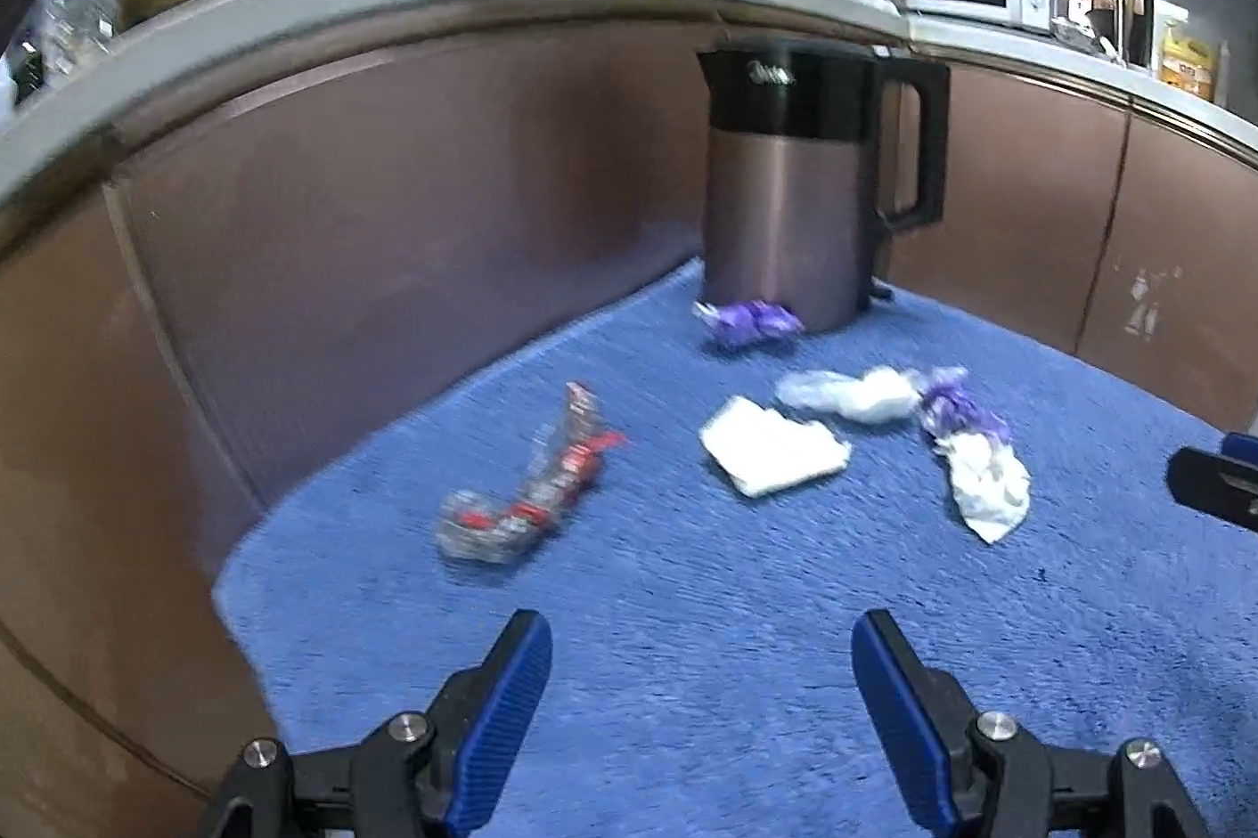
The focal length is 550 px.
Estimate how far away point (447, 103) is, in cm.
28.3
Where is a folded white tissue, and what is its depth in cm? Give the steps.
Position in the image: (773, 457)
Edge pixels: (699, 431), (830, 475)
Size in the image = √((830 − 699)² + (475 − 431)²) = 138 px
Actual size ≈ 7.8 cm
Distance = focal length × actual size / size in the image = 550 × 7.8 / 138 = 31.1 cm
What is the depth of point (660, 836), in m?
0.169
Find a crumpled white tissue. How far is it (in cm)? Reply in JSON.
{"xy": [987, 479], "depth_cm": 27.3}
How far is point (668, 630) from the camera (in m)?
0.238
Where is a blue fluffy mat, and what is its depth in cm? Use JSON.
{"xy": [711, 720], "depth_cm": 20.5}
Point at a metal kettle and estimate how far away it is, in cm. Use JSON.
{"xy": [800, 185], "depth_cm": 35.9}
